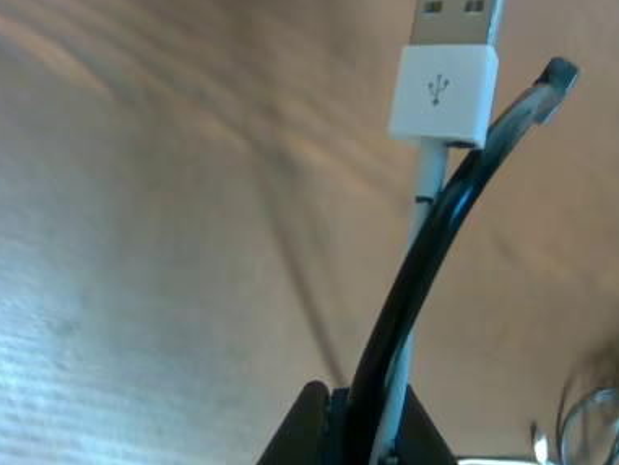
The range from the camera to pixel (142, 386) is 272 millimeters.
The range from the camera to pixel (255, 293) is 287 millimeters.
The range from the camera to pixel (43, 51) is 239 millimeters.
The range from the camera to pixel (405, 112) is 80 millimeters.
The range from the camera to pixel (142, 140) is 258 millimeters.
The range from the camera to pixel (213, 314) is 281 millimeters.
